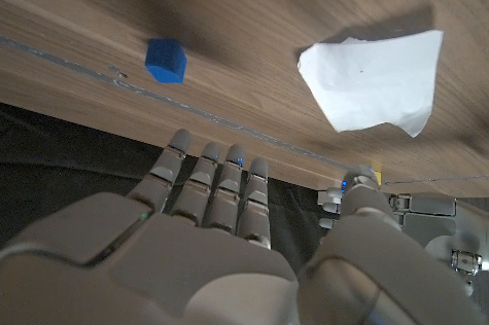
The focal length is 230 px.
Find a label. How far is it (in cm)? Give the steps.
Location: (375, 79)
Edge pixels: (306, 83), (434, 83)
Apparent span = 434 - 306 = 128 px
Actual span ~ 11.2 cm
Depth = focal length * actual span / apparent span = 230 * 11.2 / 128 = 20.1 cm
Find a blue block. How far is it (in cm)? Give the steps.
Location: (167, 59)
Edge pixels: (145, 61), (186, 61)
Apparent span = 186 - 145 = 41 px
Actual span ~ 3.6 cm
Depth = focal length * actual span / apparent span = 230 * 3.6 / 41 = 20.2 cm
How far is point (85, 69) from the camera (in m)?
0.268
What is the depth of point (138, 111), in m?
0.370
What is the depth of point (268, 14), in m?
0.164
